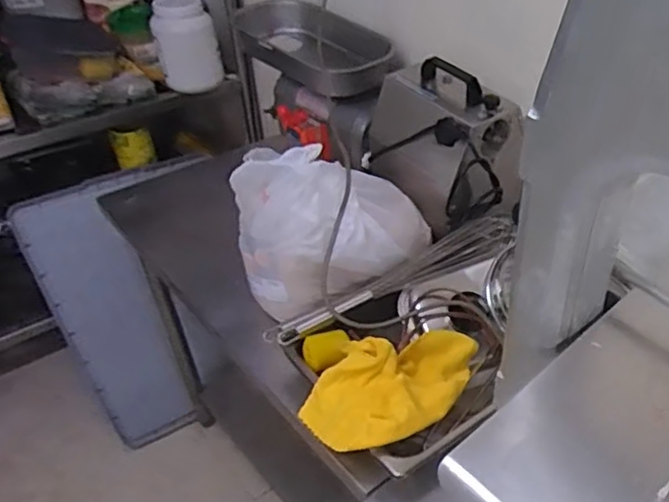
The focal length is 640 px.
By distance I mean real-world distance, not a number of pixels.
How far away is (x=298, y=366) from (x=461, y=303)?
28.8 centimetres

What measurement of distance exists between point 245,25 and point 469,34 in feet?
1.675

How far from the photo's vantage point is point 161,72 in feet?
7.102

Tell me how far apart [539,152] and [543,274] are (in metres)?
0.120

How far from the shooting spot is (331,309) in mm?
1047

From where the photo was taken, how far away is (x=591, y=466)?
486 millimetres

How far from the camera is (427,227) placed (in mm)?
1206

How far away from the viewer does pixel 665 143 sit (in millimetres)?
390

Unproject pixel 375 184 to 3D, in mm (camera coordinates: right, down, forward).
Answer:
(85, -124, 1236)

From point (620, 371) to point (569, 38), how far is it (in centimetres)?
30.3

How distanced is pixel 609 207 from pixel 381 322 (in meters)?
0.597

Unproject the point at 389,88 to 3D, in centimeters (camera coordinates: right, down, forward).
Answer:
(11.1, -29.7, 121.5)

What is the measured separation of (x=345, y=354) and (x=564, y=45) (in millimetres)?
639

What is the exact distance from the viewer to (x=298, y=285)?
1.105 metres

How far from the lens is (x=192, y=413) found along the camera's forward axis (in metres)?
2.195

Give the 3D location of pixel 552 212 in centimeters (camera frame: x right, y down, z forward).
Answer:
(18.1, -3.2, 50.6)

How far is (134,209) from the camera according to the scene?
166.0cm

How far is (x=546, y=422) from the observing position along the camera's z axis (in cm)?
52.5
